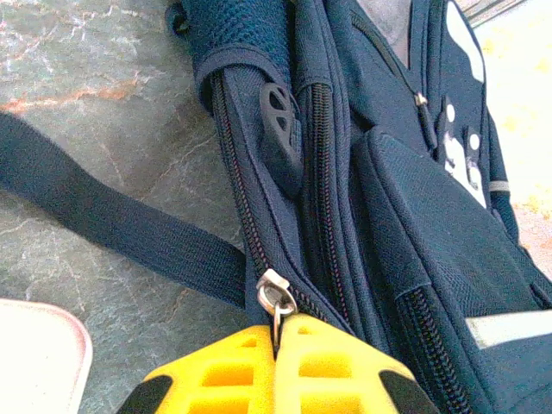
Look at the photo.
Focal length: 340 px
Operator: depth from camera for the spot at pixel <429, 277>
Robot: 4.7 inches
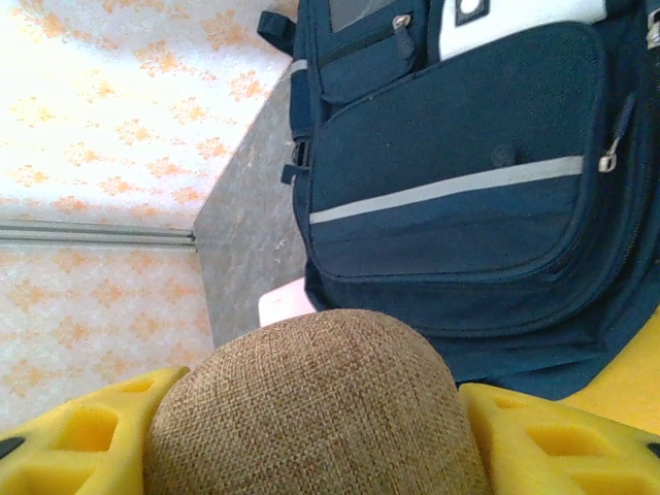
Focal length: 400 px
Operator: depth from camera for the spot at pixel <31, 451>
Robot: 2.4 inches
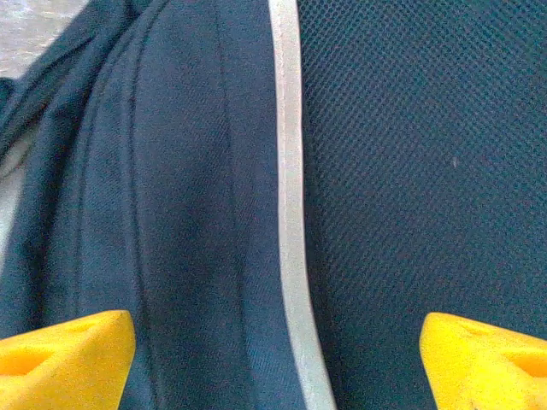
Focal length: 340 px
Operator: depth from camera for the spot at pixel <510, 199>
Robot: 3.9 inches
